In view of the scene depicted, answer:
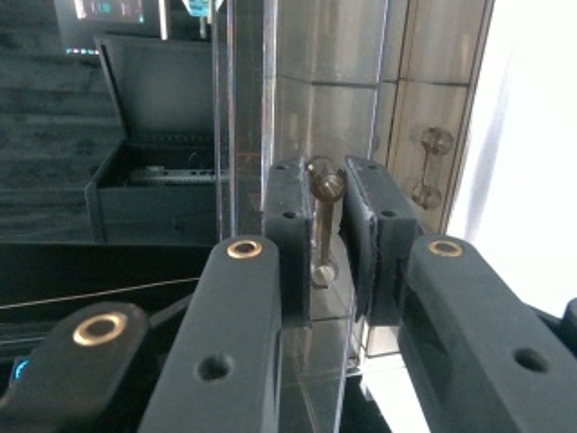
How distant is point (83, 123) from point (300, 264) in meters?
2.103

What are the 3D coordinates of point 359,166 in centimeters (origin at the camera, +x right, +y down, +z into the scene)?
(2.1, -1.4, 11.3)

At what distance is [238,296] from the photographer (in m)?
0.066

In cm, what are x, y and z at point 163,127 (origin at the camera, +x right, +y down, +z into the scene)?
(-54.6, -39.0, 172.9)

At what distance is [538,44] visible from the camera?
13.4cm

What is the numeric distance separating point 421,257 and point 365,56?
0.097 metres

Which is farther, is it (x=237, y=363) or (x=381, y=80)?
(x=381, y=80)

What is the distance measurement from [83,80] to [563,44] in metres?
2.073

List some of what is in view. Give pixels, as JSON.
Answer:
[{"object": "small metal pin", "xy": [323, 224]}]

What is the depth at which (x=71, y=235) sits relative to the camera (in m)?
2.064

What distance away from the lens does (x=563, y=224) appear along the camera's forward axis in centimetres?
12.8

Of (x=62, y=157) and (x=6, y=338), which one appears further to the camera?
(x=62, y=157)

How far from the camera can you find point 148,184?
5.406 ft

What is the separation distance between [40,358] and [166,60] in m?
1.602

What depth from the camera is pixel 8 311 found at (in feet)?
3.824

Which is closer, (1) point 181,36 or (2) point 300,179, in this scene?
(2) point 300,179

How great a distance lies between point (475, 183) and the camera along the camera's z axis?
170 mm

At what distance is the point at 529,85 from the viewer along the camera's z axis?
0.139 metres
